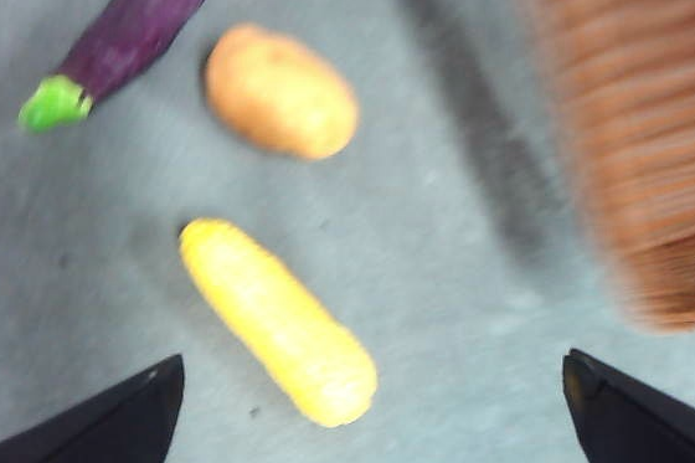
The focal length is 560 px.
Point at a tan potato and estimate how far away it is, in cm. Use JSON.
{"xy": [281, 93], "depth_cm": 31.4}
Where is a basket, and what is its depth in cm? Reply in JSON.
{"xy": [664, 132], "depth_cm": 37.1}
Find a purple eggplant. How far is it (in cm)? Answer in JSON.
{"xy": [132, 32], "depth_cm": 31.1}
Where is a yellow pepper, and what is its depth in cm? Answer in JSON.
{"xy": [281, 320], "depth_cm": 28.8}
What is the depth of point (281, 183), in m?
0.355
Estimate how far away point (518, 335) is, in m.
0.400
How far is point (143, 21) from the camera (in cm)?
31.5
